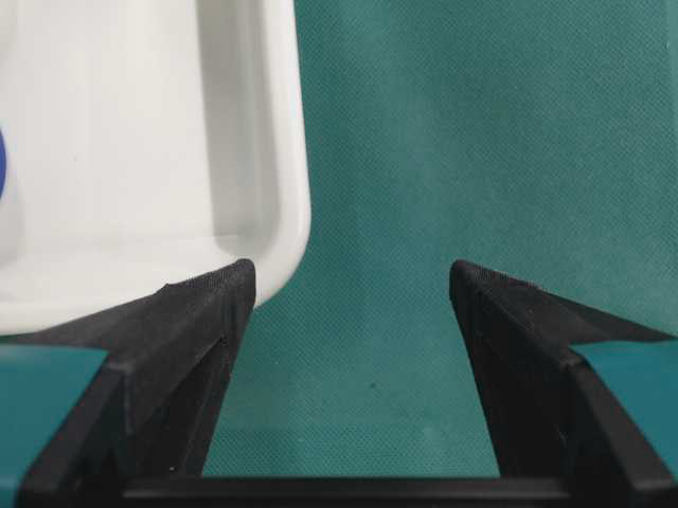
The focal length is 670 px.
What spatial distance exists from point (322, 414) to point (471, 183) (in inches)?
3.84

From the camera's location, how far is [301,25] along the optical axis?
245 mm

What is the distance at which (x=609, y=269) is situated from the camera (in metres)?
0.23

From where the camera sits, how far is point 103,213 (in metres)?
0.25

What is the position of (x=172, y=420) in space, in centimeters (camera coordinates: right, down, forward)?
(-3.0, 3.3, 12.9)

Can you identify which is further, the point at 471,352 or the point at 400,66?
the point at 400,66

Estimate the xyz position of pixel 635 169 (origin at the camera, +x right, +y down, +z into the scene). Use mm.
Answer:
(106, -28, 232)

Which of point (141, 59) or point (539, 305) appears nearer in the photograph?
point (539, 305)

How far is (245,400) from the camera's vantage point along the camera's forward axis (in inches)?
9.59

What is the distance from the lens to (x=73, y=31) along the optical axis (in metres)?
0.25

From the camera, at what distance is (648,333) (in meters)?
0.11

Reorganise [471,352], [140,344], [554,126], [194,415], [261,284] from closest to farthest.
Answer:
[140,344] < [194,415] < [471,352] < [261,284] < [554,126]

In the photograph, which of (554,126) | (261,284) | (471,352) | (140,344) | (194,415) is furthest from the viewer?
(554,126)

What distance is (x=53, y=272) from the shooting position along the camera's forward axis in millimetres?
244

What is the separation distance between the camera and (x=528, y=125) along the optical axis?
23.6cm

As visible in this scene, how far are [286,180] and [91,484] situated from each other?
13.4 cm

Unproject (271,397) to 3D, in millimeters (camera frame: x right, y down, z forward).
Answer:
(-20, 53, 243)

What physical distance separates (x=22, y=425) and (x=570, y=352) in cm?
7.4

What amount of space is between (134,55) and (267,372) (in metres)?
0.13

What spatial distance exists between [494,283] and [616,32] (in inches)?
5.63

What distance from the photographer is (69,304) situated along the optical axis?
0.21 meters

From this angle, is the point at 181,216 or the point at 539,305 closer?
the point at 539,305

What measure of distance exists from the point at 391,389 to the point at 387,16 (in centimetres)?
13.4
